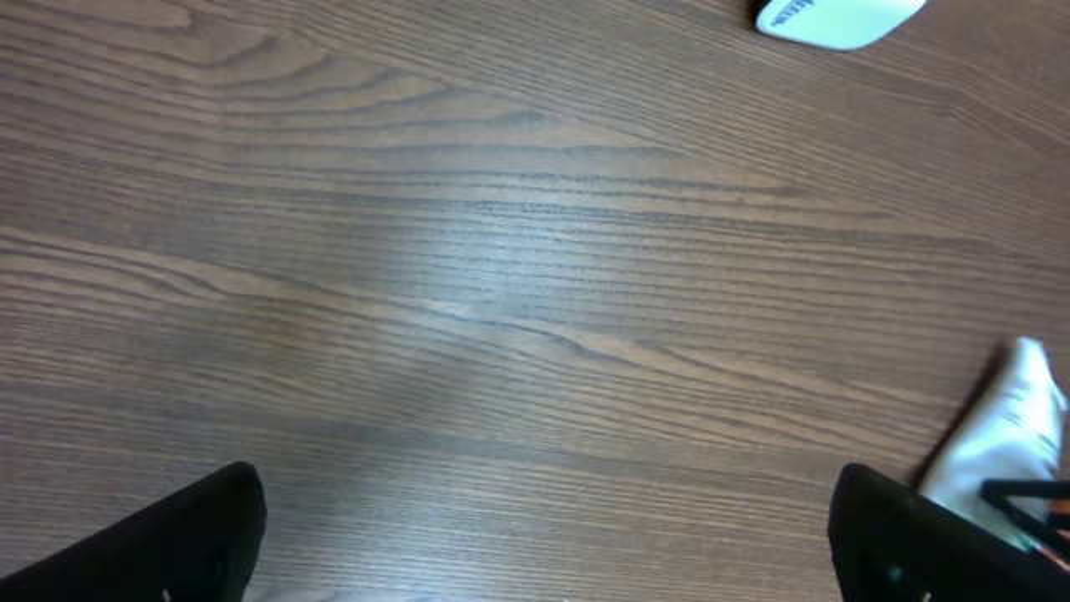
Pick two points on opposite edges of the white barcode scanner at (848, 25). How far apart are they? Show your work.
Actual span ≈ 8.4 cm
Opposite edges: (758, 25), (900, 25)
Apparent span = 900 − 758 = 142 px
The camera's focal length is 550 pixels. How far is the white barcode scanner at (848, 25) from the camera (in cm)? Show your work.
Distance from the camera = focal length × actual span / apparent span = 550 × 8.4 / 142 = 32.5 cm
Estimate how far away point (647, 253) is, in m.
0.333
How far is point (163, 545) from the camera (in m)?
0.069
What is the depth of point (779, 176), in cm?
35.6
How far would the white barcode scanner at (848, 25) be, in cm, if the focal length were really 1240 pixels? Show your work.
Distance from the camera = focal length × actual span / apparent span = 1240 × 8.4 / 142 = 73.4 cm
